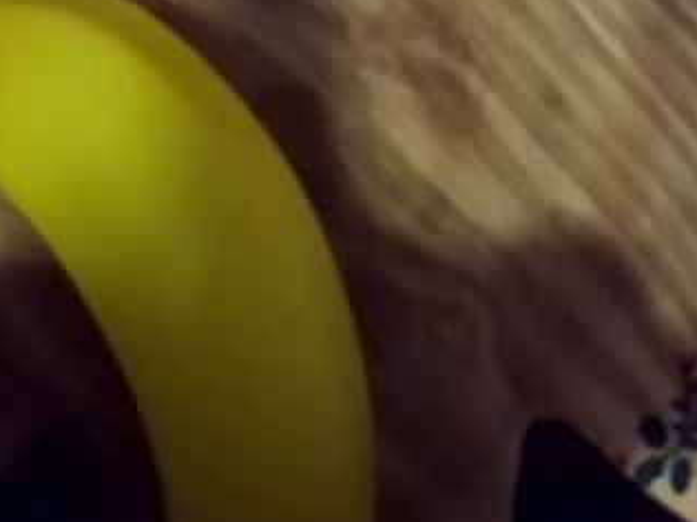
The banana at pixel (191, 266) appears at a camera distance of 101mm.
Between the spot at pixel (450, 138) and the spot at pixel (131, 138), the lens is nearest to the spot at pixel (131, 138).
Between the spot at pixel (21, 299) and the spot at pixel (138, 43), the greater distance from the camera belongs to the spot at pixel (21, 299).
Measured from the camera, the closer of the spot at pixel (297, 324) and the spot at pixel (1, 366) is the spot at pixel (297, 324).
